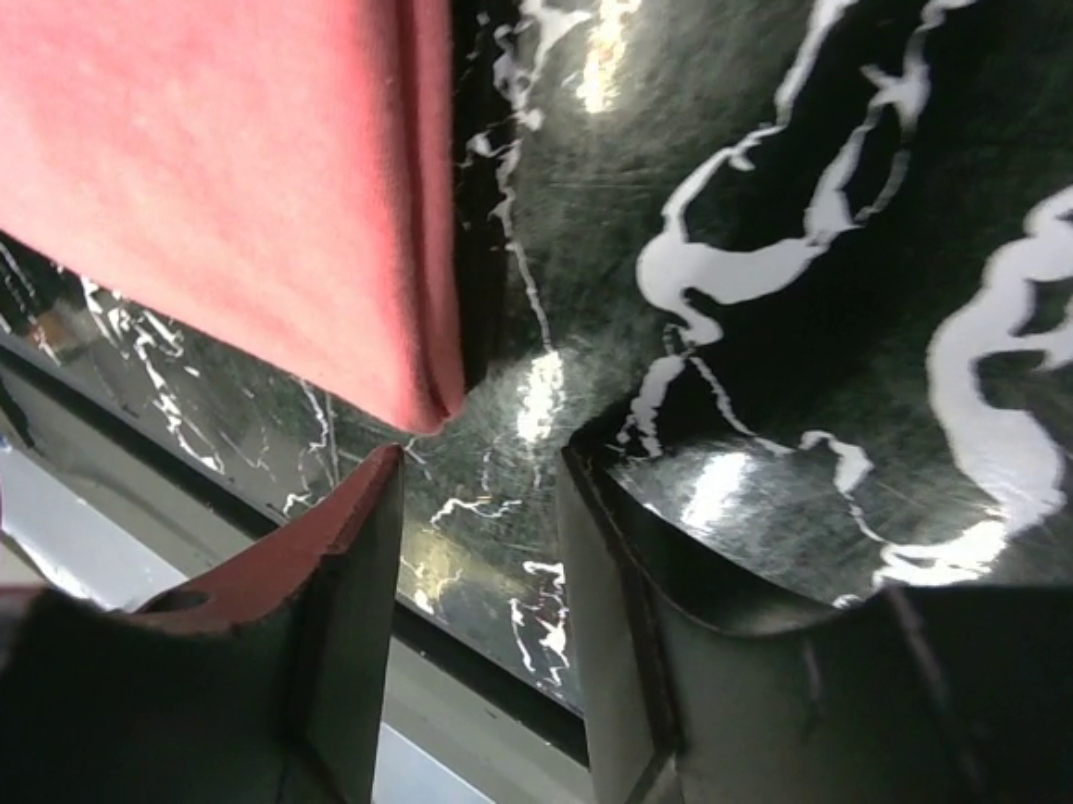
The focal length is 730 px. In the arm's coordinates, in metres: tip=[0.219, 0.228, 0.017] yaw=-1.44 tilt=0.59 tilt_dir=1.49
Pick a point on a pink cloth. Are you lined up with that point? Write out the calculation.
Pink cloth: pixel (197, 104)
Spot straight below the gripper: (506, 429)
Gap right in the image ≈ -0.058 m
Gap up in the image ≈ 0.062 m
Image right, in the arm's axes = (cos(yaw), sin(yaw)) = (cos(-1.44), sin(-1.44)) = (0.130, -0.991)
Image up, in the arm's axes = (-sin(yaw), cos(yaw)) = (0.991, 0.130)
Move = gap right · image right + gap up · image up = -0.058 · (0.130, -0.991) + 0.062 · (0.991, 0.130) = (0.054, 0.066) m
New position = tip + move = (0.219, 0.228) + (0.054, 0.066) = (0.273, 0.294) m
Length of the move = √(0.054² + 0.066²) = 0.085 m
Lined up (within 0.02 m)? 0.085 ≥ 0.02, so no
